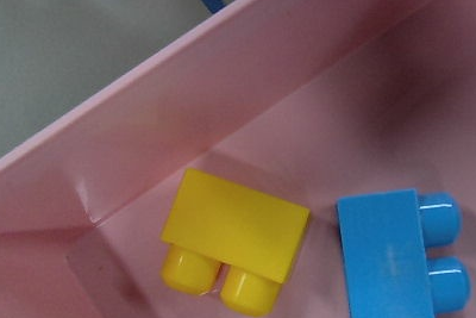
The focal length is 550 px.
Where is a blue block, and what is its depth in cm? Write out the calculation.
Position in the image: (399, 288)
Opposite edges: (349, 300), (468, 285)
Span in the image = √((468 - 349)² + (300 - 285)²) = 120 px
Physical span ≈ 5.6 cm
Depth = focal length × physical span / span in the image = 550 × 5.6 / 120 = 25.7 cm
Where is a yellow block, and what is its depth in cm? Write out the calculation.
Position in the image: (240, 226)
Opposite edges: (167, 222), (290, 266)
Span in the image = √((290 - 167)² + (266 - 222)²) = 131 px
Physical span ≈ 6.2 cm
Depth = focal length × physical span / span in the image = 550 × 6.2 / 131 = 26.0 cm
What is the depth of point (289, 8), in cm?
22.1
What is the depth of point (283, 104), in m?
0.30
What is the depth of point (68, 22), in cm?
30.7
